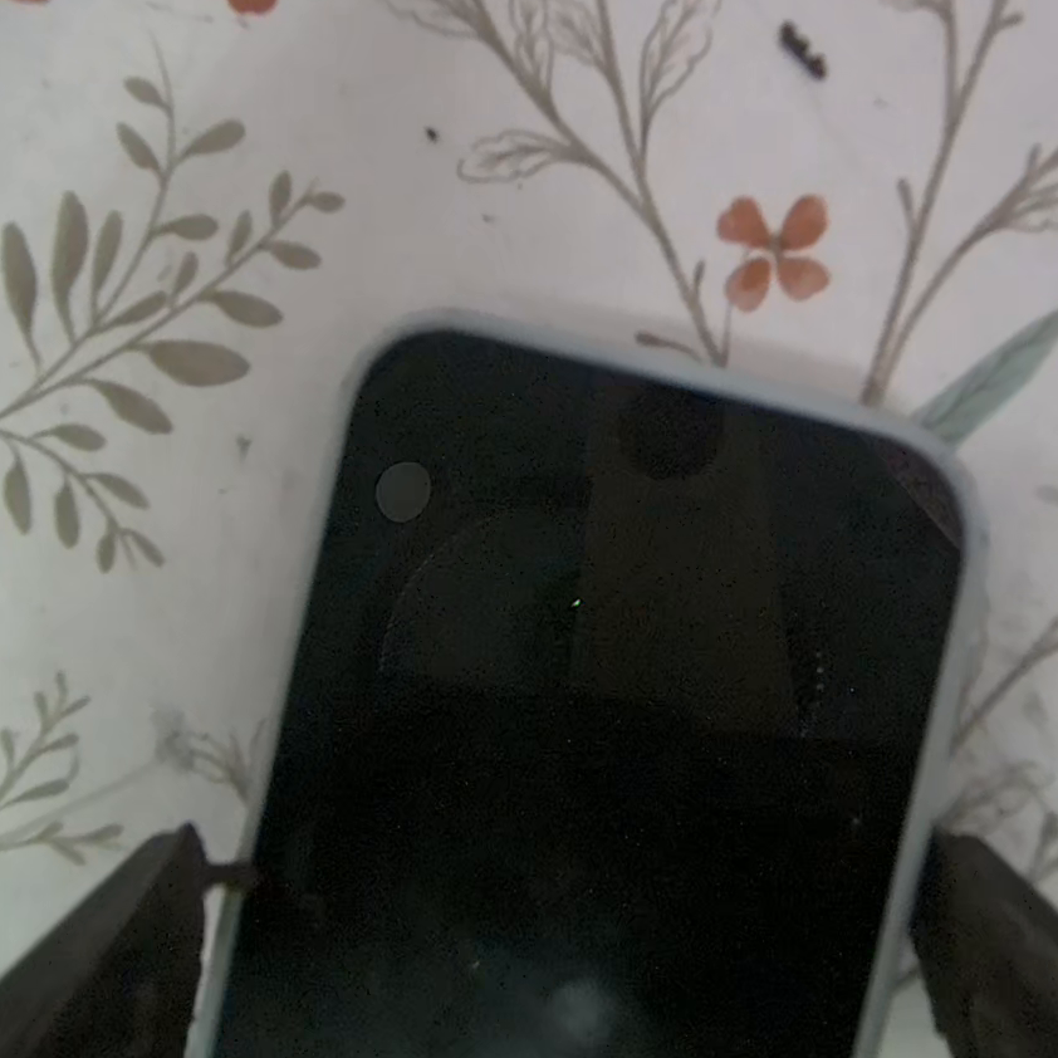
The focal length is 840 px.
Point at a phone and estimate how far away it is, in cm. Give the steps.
Position in the image: (554, 963)
Opposite edges: (279, 733), (912, 883)
Size in the image = √((912 - 279)² + (883 - 733)²) = 651 px
True size ≈ 7.7 cm
Depth = focal length × true size / size in the image = 840 × 7.7 / 651 = 9.9 cm
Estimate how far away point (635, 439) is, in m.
0.101
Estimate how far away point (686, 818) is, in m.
0.099
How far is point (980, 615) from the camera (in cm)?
9.9
